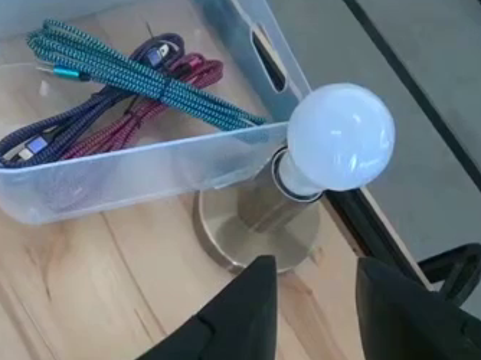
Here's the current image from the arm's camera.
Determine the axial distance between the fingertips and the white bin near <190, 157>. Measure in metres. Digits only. 0.168
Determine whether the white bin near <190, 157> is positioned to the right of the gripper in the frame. No.
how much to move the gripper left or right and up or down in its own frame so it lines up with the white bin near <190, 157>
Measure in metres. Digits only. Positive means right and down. (-0.060, 0.020)
